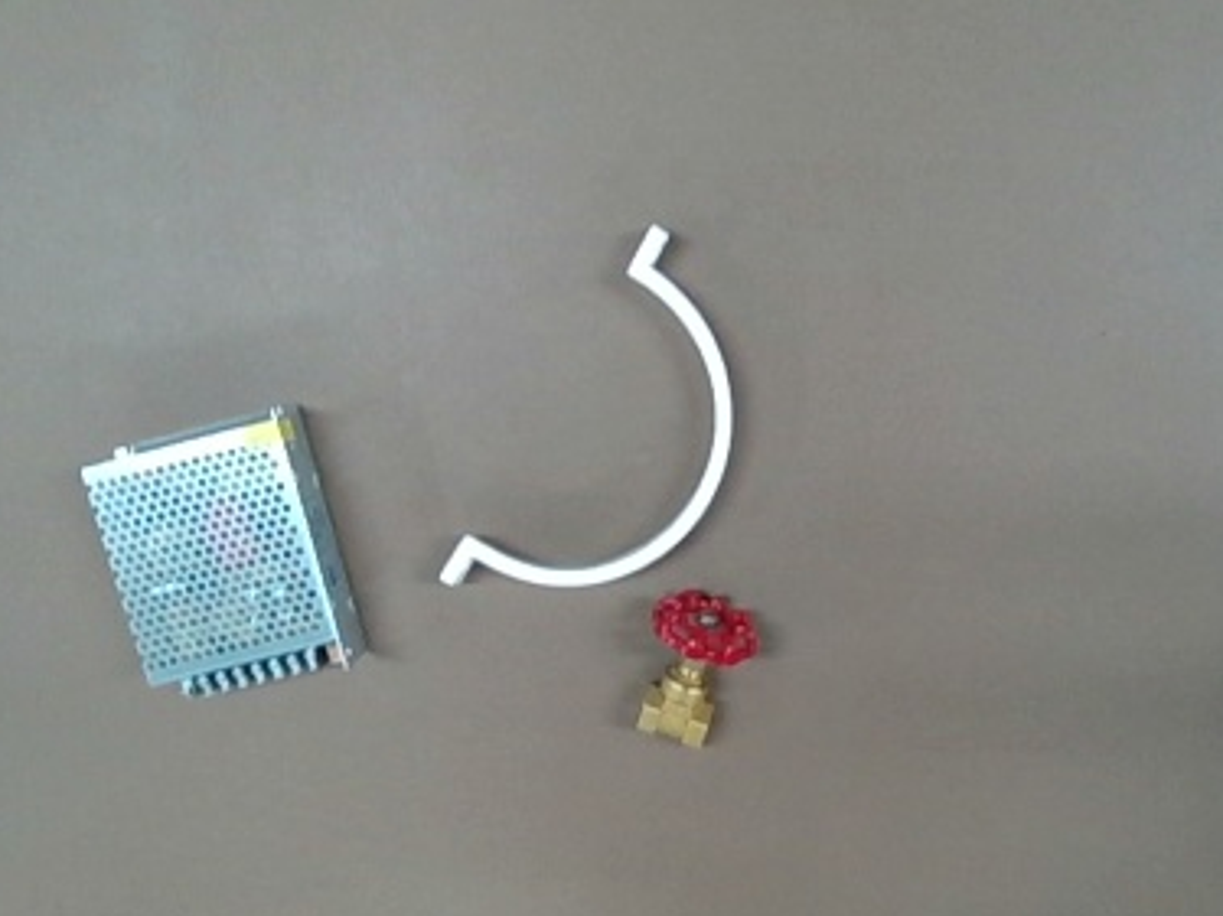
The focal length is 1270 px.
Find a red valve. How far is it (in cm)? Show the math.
Pixel: (709, 630)
Edges: (652, 617), (754, 637)
Apparent size = √((754 − 652)² + (637 − 617)²) = 104 px
Physical size ≈ 5.0 cm
Distance = focal length × physical size / apparent size = 1270 × 5.0 / 104 = 61.1 cm
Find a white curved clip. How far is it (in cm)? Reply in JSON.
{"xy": [644, 272], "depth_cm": 59.1}
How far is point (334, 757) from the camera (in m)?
0.654
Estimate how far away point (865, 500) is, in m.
0.624
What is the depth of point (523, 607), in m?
0.638
